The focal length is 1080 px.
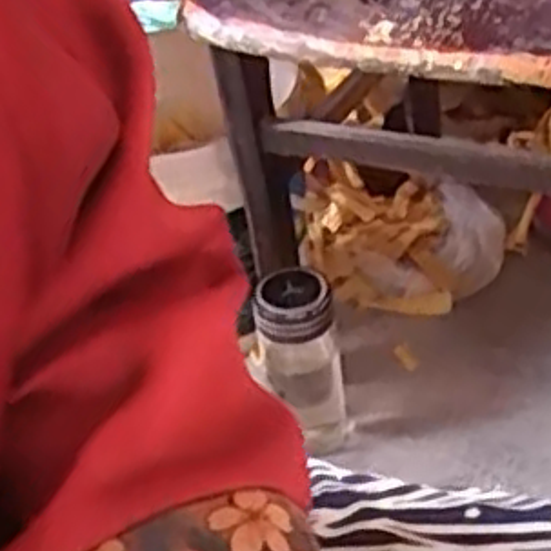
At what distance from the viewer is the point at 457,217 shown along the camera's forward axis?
3.940 feet

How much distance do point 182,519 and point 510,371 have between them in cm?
81.3

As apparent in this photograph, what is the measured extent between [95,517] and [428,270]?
0.92 meters

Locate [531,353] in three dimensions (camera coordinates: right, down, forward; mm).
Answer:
(249, 76, 1038)

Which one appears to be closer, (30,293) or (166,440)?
(30,293)

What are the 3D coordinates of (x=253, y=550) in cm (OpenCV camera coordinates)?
(-0.5, 6.2, 24.8)

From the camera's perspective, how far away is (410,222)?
120.9 cm

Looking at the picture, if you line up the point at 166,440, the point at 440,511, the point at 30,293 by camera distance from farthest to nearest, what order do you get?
the point at 440,511
the point at 166,440
the point at 30,293

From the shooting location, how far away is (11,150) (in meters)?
0.21

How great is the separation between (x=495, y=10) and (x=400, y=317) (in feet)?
1.45

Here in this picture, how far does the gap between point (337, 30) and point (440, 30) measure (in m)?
0.07

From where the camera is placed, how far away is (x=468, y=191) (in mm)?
1228

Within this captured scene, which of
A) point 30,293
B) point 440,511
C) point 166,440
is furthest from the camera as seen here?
point 440,511

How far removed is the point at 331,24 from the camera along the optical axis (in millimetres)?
746

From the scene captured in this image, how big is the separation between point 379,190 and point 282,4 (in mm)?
494

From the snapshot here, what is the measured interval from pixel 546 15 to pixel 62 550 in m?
0.57

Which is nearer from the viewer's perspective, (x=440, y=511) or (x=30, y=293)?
(x=30, y=293)

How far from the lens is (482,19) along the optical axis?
724mm

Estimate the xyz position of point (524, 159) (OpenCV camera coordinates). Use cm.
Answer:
(18.4, -8.6, 78.7)

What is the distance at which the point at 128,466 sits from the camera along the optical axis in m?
0.26

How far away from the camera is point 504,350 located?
41.29 inches

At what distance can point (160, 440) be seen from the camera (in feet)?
0.87
